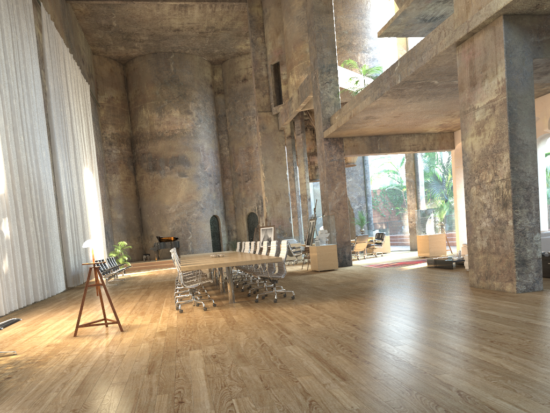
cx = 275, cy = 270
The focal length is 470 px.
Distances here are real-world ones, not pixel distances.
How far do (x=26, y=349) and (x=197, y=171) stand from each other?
71.8 ft

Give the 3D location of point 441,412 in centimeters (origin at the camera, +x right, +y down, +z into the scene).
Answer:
(98, 83, 277)

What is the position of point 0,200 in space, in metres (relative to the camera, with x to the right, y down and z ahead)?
(-5.40, -1.37, 9.30)

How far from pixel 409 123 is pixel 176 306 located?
8.66m

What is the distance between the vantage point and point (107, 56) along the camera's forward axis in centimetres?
2566

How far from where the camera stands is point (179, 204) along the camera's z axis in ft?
86.3

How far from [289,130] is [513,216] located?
16.4 m

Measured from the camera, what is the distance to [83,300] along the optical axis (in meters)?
6.41

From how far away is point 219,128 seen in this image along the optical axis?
93.3ft

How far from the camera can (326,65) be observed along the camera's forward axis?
45.4ft

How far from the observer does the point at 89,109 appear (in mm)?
21153

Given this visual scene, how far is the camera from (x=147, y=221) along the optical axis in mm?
27018

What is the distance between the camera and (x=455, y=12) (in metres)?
7.47

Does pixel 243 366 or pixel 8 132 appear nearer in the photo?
pixel 243 366

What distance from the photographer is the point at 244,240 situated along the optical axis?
93.1 ft

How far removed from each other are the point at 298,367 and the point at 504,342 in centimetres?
185

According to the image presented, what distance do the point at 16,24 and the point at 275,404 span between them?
12367 millimetres

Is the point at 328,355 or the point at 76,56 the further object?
the point at 76,56

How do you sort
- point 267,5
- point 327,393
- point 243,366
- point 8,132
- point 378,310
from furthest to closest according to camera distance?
point 267,5 → point 8,132 → point 378,310 → point 243,366 → point 327,393

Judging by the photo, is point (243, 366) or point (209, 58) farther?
point (209, 58)

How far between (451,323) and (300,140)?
16.1 m

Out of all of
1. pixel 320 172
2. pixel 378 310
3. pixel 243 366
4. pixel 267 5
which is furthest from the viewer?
pixel 267 5

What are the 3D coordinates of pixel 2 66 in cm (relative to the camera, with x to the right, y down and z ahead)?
(-588, -438, 1017)
